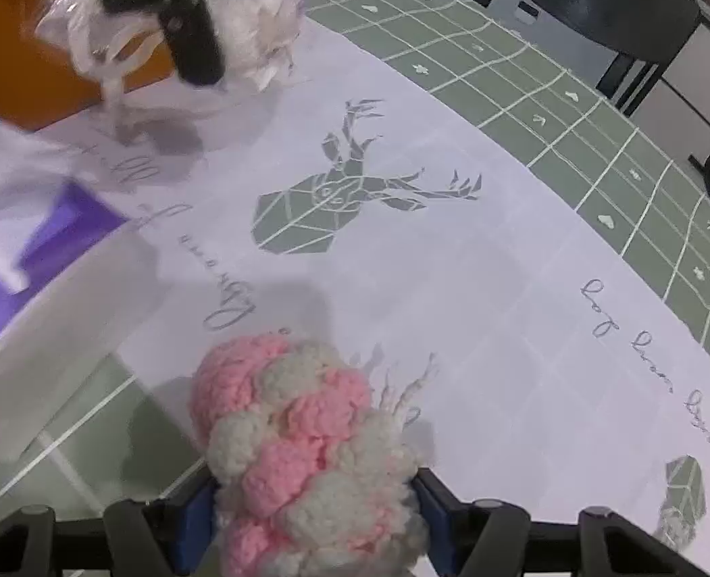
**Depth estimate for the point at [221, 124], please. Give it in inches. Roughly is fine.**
12 inches.

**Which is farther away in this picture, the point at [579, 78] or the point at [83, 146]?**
The point at [579, 78].

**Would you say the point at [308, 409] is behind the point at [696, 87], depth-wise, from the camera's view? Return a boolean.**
False

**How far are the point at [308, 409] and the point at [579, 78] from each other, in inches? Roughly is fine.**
Roughly 20 inches.

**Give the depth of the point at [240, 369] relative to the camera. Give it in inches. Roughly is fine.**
Around 5 inches.

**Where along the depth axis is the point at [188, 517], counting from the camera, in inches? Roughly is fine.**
It's about 4 inches away.

